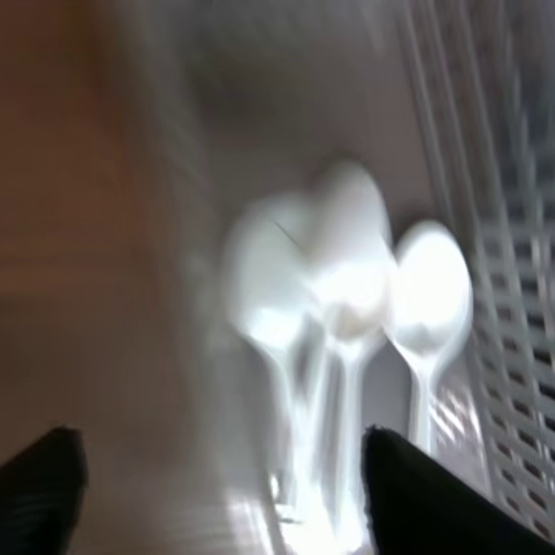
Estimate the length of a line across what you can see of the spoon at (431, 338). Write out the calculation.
Real span ≈ 3.9 cm
Edges: (388, 332), (464, 343)
Span in pixels = √((464 - 388)² + (343 - 332)²) = 77 px
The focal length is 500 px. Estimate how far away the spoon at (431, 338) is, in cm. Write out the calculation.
Distance from the camera = focal length · real span / span in pixels = 500 · 3.9 / 77 = 25.3 cm
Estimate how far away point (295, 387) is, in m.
0.25
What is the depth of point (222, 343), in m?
0.25
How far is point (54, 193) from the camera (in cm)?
25.1
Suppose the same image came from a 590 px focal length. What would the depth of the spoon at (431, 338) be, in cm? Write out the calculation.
Distance from the camera = focal length · real span / span in pixels = 590 · 3.9 / 77 = 29.9 cm
